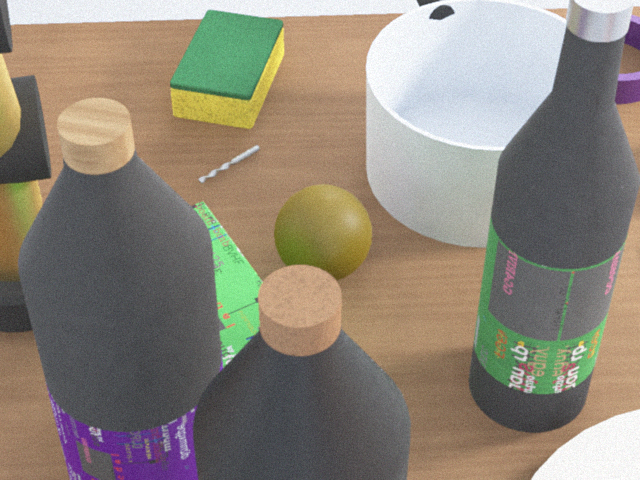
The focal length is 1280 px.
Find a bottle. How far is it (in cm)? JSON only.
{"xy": [557, 234], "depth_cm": 66.8}
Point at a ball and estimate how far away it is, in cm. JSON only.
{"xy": [323, 230], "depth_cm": 83.4}
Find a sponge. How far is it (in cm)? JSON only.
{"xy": [227, 69], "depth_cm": 98.9}
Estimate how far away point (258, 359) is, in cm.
47.3
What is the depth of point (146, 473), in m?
0.63
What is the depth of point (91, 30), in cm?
108.2
